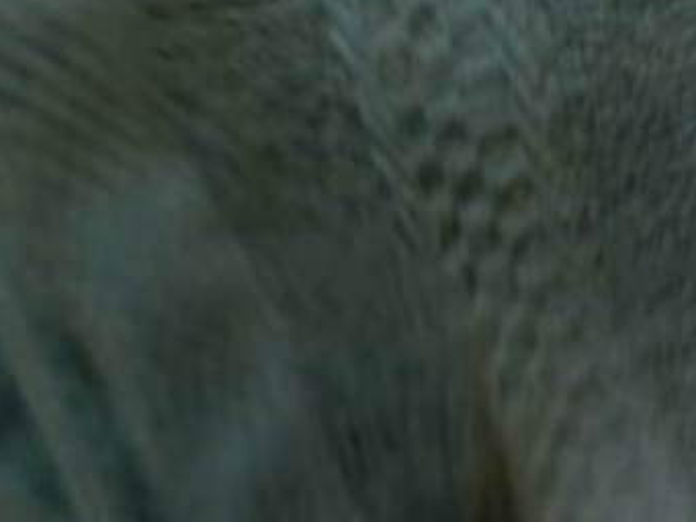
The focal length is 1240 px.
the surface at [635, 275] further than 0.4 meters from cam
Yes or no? no
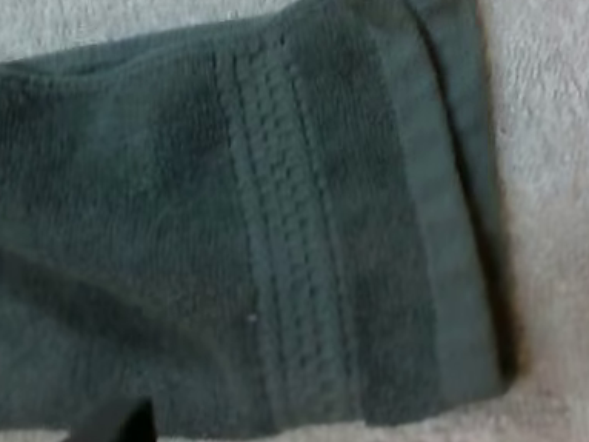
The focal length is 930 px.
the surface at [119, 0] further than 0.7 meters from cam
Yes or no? no
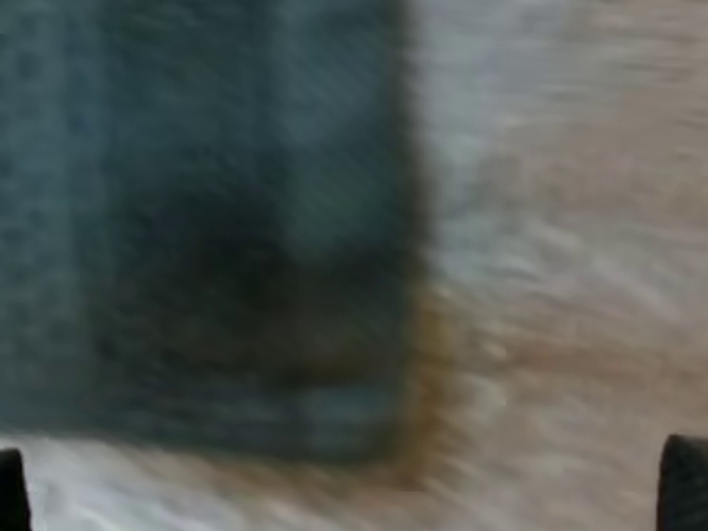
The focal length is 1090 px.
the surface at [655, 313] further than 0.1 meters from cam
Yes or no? yes
